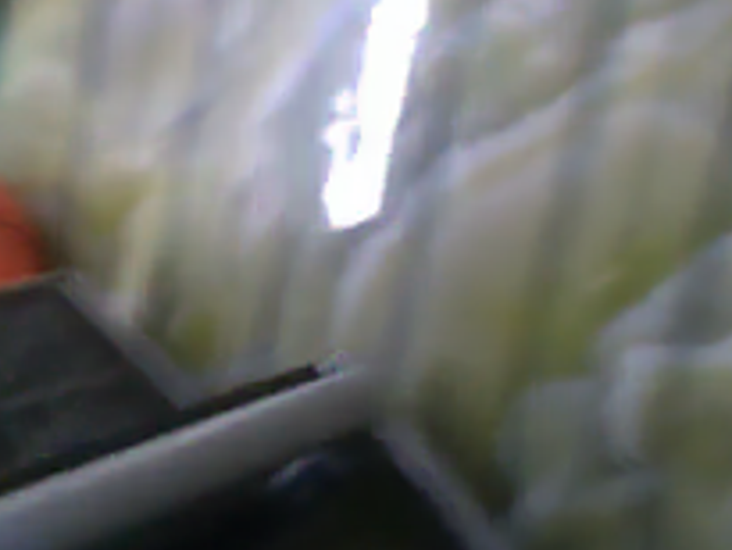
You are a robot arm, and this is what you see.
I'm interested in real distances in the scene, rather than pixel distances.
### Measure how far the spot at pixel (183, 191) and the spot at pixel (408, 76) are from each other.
From the spot at pixel (183, 191) to the spot at pixel (408, 76) it is 83 millimeters.

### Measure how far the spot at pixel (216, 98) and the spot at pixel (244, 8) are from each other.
From the spot at pixel (216, 98) to the spot at pixel (244, 8) it is 28 millimeters.

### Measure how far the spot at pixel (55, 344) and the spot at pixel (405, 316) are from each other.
From the spot at pixel (55, 344) to the spot at pixel (405, 316) it is 96 millimeters.

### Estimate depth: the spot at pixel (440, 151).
The camera sees the spot at pixel (440, 151) at a depth of 441 millimeters.

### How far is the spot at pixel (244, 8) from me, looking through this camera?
The distance from the camera to the spot at pixel (244, 8) is 466 millimeters.

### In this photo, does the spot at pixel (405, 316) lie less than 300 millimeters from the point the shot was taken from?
no

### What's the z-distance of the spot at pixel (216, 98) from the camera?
The spot at pixel (216, 98) appears at a camera distance of 474 millimeters.

